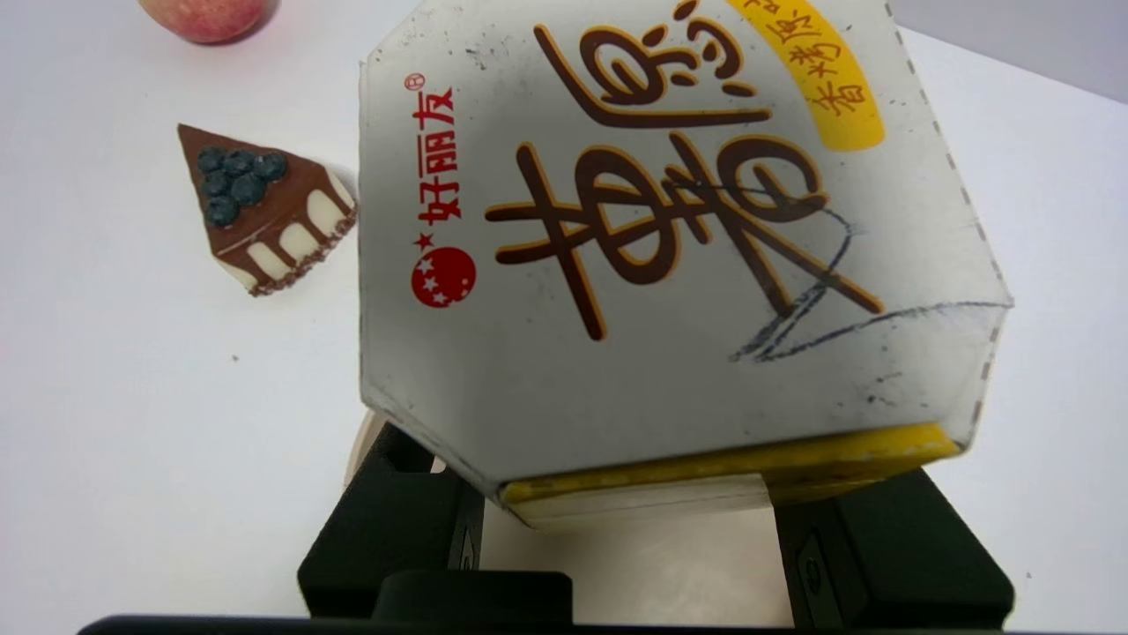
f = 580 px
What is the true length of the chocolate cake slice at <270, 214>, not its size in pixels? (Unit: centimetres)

10.1 cm

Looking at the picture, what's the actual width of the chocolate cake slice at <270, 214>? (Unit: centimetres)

5.8 cm

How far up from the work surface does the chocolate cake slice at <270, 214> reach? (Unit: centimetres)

5.3 cm

